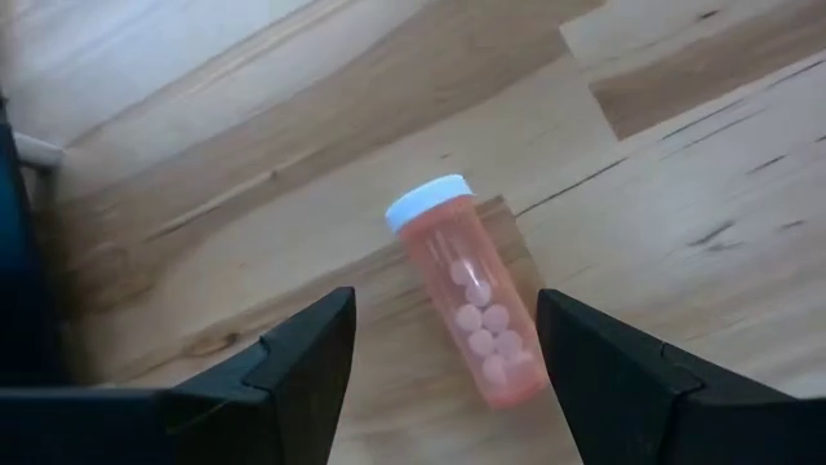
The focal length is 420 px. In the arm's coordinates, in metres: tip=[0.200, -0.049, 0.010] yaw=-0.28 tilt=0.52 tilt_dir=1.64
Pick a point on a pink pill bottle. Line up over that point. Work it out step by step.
Pink pill bottle: at (467, 310)
Spot straight below the gripper: (459, 307)
Gap right in the picture ~ 0.002 m
Gap up in the picture ~ 0.000 m
Picture right, in the arm's axes = (cos(yaw), sin(yaw)) = (cos(-0.28), sin(-0.28)) = (0.961, -0.276)
Picture up, in the arm's axes = (-sin(yaw), cos(yaw)) = (0.276, 0.961)
Move = gap right * picture right + gap up * picture up = 0.002 * (0.961, -0.276) + 0.000 * (0.276, 0.961) = (0.002, -0.001) m
Goal = tip + move = (0.200, -0.049) + (0.002, -0.001) = (0.202, -0.050) m
Distance to move = sqrt(0.002**2 + (-0.001)**2) = 0.002 m
Already lined up (within 0.02 m)? 0.002 < 0.02, so yes
